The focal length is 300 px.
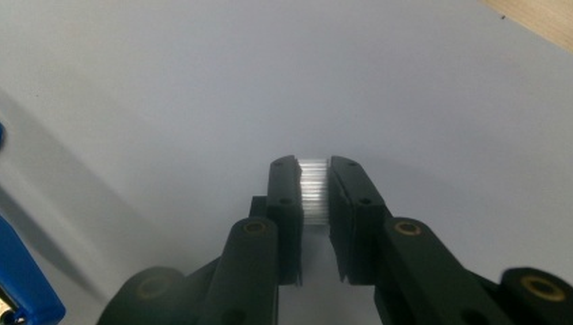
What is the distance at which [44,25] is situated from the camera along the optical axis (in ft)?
0.459

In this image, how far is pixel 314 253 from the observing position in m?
0.112

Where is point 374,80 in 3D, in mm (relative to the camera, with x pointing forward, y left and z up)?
(128, -38, 35)

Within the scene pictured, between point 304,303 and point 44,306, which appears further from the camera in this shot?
point 304,303

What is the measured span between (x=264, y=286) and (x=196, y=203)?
0.075 m

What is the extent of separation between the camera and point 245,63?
0.132m

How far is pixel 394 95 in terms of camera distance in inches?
4.97

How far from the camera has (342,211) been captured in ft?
0.253

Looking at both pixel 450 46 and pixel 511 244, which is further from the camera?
pixel 450 46

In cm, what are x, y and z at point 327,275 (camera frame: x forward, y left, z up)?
(10.9, -1.5, -4.2)

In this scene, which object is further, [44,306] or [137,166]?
[137,166]

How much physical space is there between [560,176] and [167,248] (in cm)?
15.6

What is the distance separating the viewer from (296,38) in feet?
0.442

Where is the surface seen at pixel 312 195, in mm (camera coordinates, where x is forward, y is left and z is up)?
(94, -8, -10)

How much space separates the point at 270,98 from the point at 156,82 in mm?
52

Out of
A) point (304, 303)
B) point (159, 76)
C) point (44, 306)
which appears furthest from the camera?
point (159, 76)

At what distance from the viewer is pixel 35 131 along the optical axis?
12.7 centimetres

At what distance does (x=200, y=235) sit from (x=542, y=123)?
14.6cm

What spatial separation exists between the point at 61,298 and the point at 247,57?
0.396ft

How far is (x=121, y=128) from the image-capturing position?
0.126 meters

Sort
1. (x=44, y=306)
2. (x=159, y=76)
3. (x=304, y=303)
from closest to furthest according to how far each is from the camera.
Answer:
(x=44, y=306) < (x=304, y=303) < (x=159, y=76)

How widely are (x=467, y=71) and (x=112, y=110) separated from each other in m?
0.156

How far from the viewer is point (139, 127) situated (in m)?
0.126
